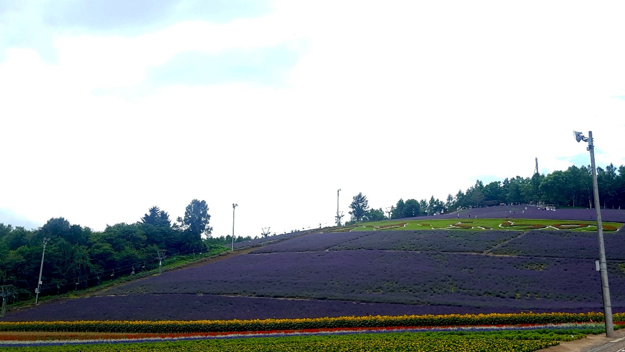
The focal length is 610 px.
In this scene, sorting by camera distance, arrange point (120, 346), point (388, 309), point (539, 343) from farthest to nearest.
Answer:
point (388, 309), point (120, 346), point (539, 343)

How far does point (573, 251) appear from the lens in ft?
221

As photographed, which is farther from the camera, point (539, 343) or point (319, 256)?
point (319, 256)

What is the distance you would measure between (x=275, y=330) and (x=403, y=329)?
10.3 metres

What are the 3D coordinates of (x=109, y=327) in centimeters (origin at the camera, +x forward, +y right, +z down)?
(5173, -1712, 1281)

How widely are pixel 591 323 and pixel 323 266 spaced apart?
34896mm

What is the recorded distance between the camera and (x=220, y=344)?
3840 cm

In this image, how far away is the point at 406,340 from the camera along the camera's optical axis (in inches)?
1396

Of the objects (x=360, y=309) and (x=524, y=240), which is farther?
(x=524, y=240)

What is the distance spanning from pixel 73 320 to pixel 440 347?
36553 millimetres

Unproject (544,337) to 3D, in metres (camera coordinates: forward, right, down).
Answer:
(34.75, 13.46, 9.39)

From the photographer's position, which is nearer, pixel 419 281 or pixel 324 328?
pixel 324 328

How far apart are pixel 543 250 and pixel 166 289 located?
42.9m

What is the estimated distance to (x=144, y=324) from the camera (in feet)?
167

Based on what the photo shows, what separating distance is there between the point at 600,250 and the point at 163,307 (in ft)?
127

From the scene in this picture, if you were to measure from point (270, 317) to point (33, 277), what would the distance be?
147 ft

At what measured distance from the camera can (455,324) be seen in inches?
1772

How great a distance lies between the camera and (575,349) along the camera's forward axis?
32.2 meters

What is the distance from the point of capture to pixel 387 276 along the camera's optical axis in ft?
204

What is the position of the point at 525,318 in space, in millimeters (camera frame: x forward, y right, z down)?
(43266, 15364, 10300)

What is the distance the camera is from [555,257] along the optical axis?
6551cm

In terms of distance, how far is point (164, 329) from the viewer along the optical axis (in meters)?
50.2

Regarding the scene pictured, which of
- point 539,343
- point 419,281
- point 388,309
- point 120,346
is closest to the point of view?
point 539,343
